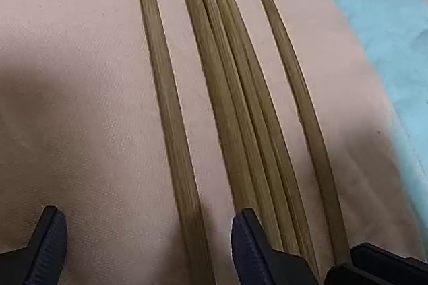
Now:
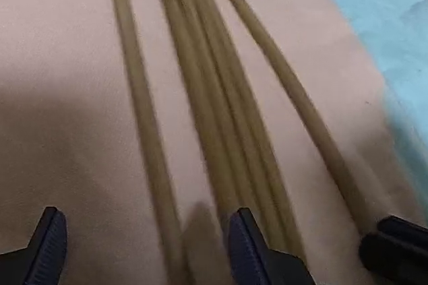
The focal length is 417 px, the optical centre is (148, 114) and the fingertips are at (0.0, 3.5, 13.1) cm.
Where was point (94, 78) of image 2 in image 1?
[121, 91]
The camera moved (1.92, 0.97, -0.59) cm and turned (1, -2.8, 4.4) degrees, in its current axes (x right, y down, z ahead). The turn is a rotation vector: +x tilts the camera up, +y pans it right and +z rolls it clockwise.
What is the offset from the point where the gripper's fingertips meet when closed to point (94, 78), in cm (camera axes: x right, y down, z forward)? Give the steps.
In image 1: (121, 91)
Lens distortion: small
With the camera's turn undone = (121, 91) rotated by (-1, 2.8, -4.4) degrees = (140, 100)
Shift in x = 140 - 94 = 46 px
Pixels from centre = 140 - 148 = -8 px
Depth = (focal length × move right - pixels from centre × move ahead) / shift = (417 × 1.92 - (-8) × (-0.59)) / 46 = (800.64 - 4.72) / 46 = 795.92 / 46 = 17.3 cm
Right of the camera = (x - centre x) × depth / focal length = (94 - 148) × 17.3 / 417 = -2.2 cm
Down from the camera = (y - centre y) × depth / focal length = (78 - 114) × 17.3 / 417 = -1.5 cm
Offset = (right, down, depth) - fingertips = (-2.2, -1.5, 17.3) - (0.0, 3.5, 13.1) = (-2.2, -5.0, 4.2) cm
Between the fingers? no
